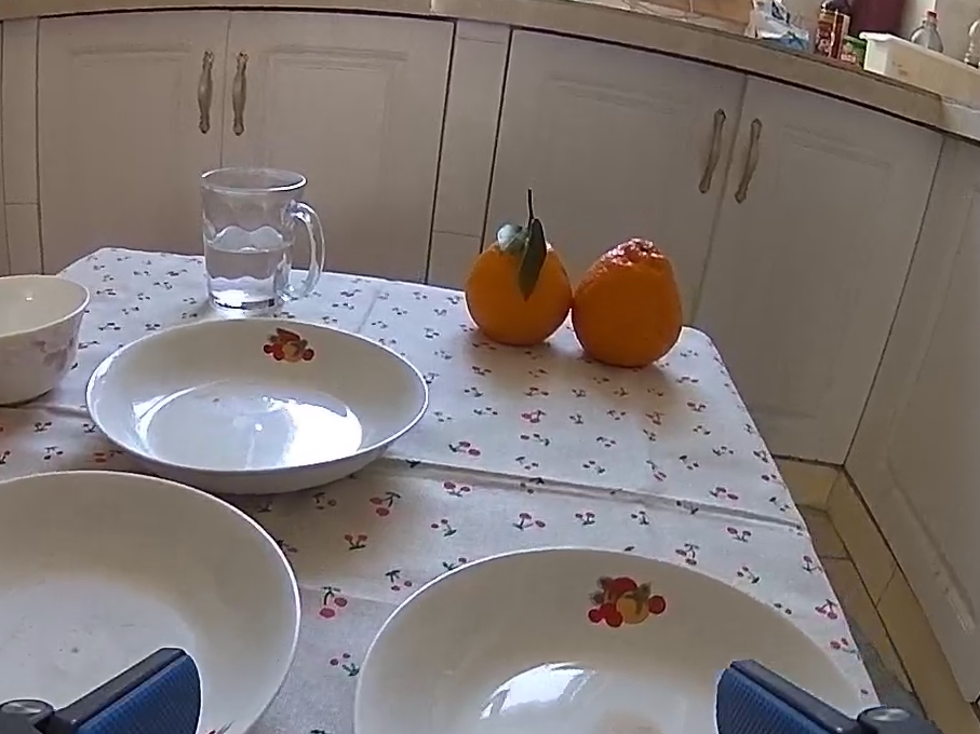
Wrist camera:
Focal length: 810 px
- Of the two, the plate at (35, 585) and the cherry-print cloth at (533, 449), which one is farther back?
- The cherry-print cloth
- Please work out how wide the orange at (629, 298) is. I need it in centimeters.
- 7.9 cm
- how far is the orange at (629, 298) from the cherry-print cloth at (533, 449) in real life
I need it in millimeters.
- 160 mm
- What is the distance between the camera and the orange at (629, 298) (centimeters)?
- 54.9 cm
